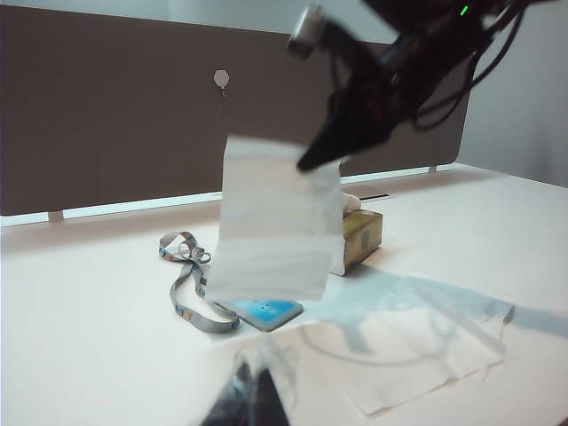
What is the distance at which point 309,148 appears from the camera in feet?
1.220

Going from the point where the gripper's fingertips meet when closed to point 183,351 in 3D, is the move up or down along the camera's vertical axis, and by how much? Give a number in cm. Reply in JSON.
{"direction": "down", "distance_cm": 9.7}

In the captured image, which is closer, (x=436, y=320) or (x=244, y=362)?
(x=244, y=362)

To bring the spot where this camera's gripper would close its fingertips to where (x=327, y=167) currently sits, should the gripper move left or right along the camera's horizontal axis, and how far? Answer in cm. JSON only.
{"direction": "right", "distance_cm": 4.4}

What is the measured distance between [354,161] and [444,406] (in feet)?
2.471

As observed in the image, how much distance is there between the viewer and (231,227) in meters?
0.369

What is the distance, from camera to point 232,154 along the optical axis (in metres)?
0.363

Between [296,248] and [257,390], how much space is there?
0.131m

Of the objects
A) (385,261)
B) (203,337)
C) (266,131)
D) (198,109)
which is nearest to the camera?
(203,337)

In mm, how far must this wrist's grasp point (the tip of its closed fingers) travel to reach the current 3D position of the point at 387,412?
287

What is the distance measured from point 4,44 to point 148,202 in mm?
343

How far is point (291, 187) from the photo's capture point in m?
0.383

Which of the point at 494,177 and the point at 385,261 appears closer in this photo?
the point at 385,261

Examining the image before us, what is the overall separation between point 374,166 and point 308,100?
0.949 ft

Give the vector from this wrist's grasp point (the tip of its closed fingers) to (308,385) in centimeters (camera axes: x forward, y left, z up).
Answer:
(26.7, -2.4, -11.5)

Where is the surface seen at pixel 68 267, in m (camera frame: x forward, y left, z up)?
(0.550, 0.302, -0.072)

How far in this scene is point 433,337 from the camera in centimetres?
43.5

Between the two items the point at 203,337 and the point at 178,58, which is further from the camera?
the point at 178,58

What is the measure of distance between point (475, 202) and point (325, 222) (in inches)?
25.87

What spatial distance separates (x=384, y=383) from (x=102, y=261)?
416 mm

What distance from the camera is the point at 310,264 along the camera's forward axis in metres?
0.400

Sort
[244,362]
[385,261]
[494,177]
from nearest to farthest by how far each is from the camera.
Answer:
[244,362] → [385,261] → [494,177]

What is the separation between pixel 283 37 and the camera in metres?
0.820

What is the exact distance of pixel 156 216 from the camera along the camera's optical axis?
756mm

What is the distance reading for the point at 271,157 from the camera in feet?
1.227

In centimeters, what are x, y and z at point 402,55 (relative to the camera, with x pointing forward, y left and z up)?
(34.1, -9.3, 13.4)

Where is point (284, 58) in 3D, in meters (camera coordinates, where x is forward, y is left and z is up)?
(0.836, 0.015, 0.323)
